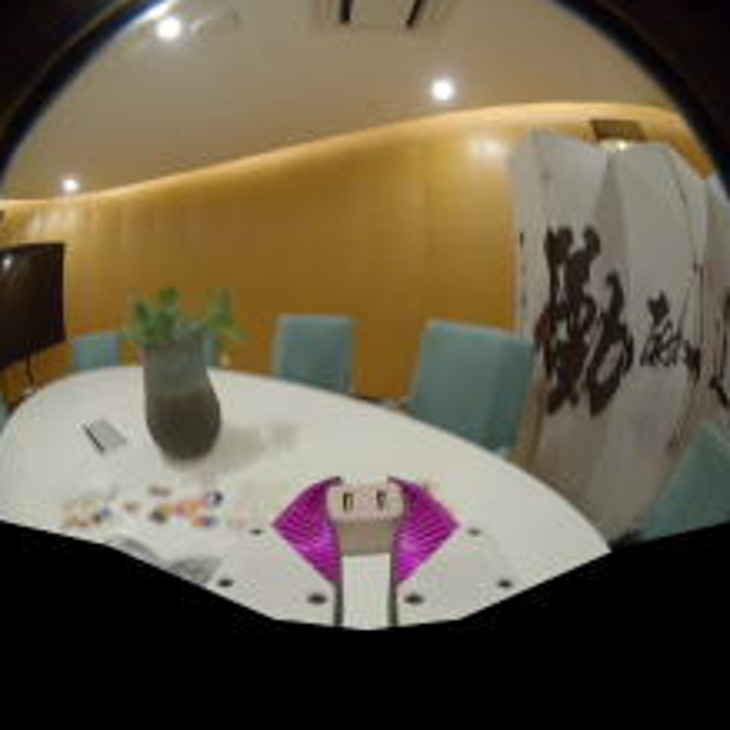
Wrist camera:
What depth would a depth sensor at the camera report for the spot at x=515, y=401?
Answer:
3.0 ft
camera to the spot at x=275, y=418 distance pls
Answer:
2.7 ft
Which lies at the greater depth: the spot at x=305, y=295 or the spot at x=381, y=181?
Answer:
The spot at x=305, y=295
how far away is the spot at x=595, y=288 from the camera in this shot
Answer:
2.8 ft
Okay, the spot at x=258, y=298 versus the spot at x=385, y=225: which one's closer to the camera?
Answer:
The spot at x=385, y=225
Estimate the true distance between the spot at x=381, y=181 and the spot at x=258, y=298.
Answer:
5.4 ft
